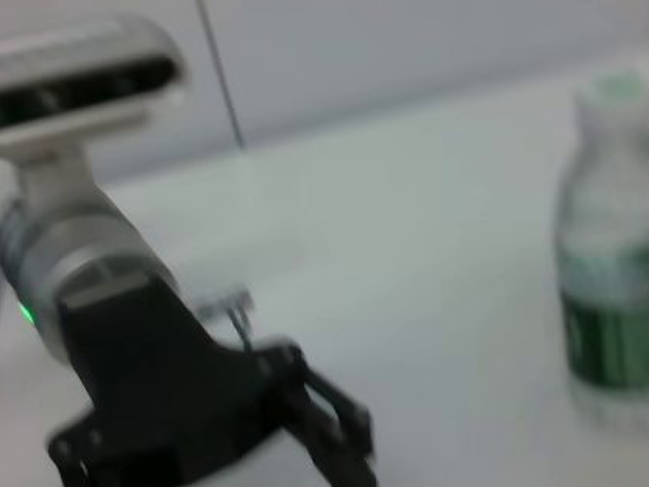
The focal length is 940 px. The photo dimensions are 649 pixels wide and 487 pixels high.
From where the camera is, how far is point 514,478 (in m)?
0.441

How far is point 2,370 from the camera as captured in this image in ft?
2.022

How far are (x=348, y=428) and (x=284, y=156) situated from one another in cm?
49.3

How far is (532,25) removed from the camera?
837 mm

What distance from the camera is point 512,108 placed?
0.788m

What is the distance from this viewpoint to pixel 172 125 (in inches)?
33.14

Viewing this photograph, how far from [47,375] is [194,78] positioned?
12.70 inches

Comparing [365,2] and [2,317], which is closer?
[2,317]

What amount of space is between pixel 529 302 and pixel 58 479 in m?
0.281

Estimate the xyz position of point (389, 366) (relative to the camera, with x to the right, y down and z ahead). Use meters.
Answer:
(0.037, 0.069, 0.532)

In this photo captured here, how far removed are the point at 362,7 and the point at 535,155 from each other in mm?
211

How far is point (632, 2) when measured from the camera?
2.742ft

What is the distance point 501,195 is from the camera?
667mm

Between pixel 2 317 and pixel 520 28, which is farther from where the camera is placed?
pixel 520 28

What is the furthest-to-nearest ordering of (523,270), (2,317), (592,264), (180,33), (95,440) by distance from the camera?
(180,33) > (2,317) > (523,270) > (592,264) > (95,440)

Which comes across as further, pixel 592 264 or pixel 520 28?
pixel 520 28

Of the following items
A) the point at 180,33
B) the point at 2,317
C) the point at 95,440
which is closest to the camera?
the point at 95,440

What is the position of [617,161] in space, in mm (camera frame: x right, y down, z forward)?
(120, -34, 386)

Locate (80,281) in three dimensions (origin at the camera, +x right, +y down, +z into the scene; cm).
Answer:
(-9.7, 1.5, 37.9)

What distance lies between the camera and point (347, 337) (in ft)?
1.846

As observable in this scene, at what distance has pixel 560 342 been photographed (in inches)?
20.31

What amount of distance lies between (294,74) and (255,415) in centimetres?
54.7

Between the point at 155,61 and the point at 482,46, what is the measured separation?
52.4 centimetres
